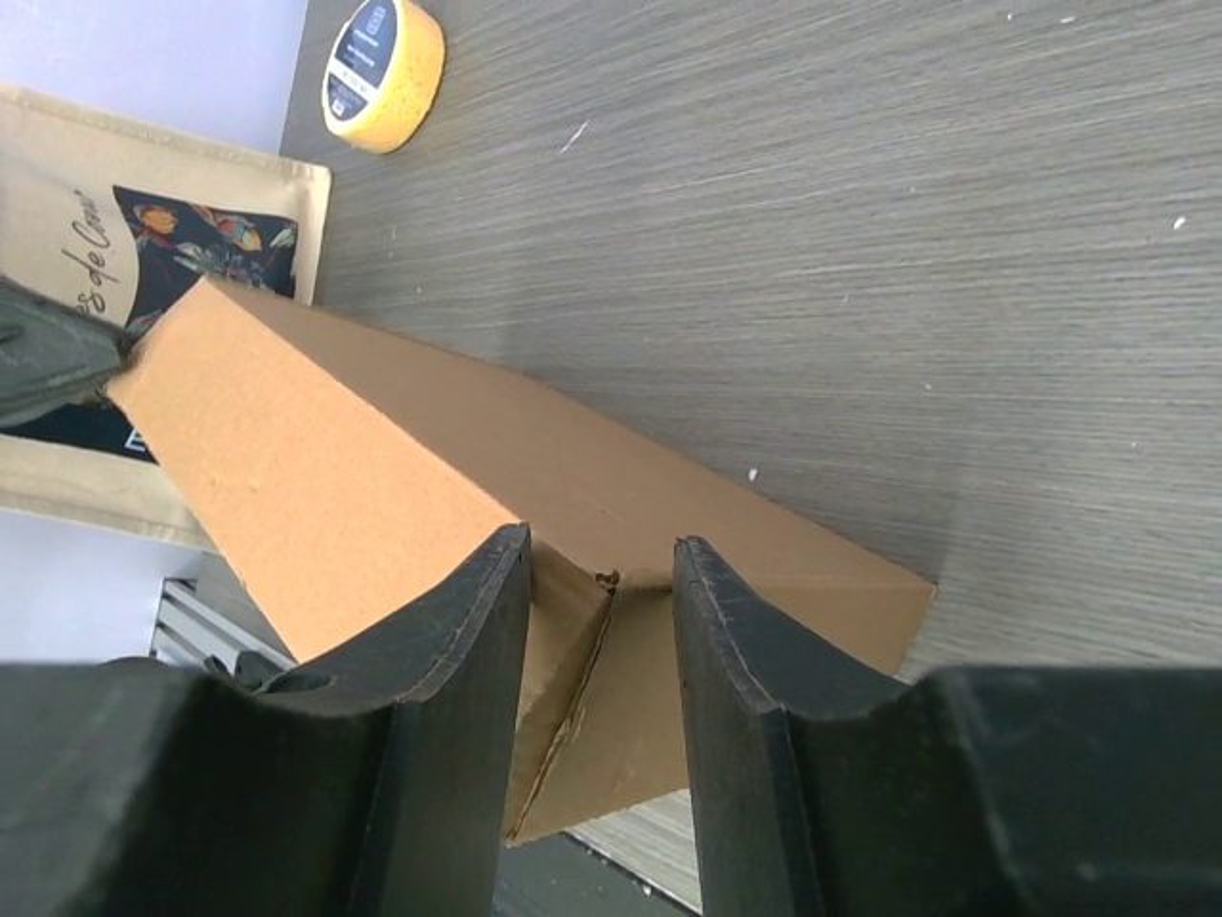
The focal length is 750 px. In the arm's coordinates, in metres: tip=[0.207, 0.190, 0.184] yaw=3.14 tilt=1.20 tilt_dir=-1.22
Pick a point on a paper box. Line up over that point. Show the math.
Paper box: pixel (346, 457)
Going straight down, the gripper lands at: (608, 549)
Offset right in the image: about -0.082 m
Offset up in the image: about 0.028 m
Image right, in the arm's axes = (cos(yaw), sin(yaw)) = (cos(3.14), sin(3.14)) = (-1.000, 0.002)
Image up, in the arm's axes = (-sin(yaw), cos(yaw)) = (-0.002, -1.000)
Move = offset right * image right + offset up * image up = -0.082 * (-1.000, 0.002) + 0.028 * (-0.002, -1.000) = (0.082, -0.028) m
New position = tip + move = (0.207, 0.190) + (0.082, -0.028) = (0.289, 0.162) m
Distance to move = sqrt(0.082^2 + (-0.028)^2) = 0.087 m
Already lined up (within 0.02 m)? 0.087 >= 0.02, so no
